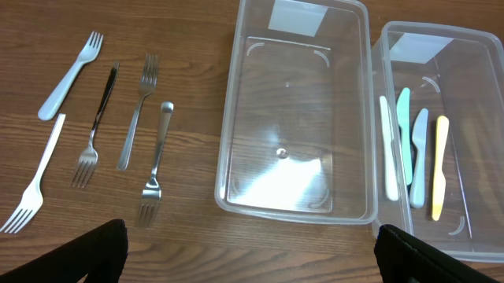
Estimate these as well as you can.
Q: Tell me how much farther the gripper must advance to line up with the empty container at 295,207.
A: 22.3 cm
Q: I need to center on the empty container at 295,207. Shift left or right?
A: right
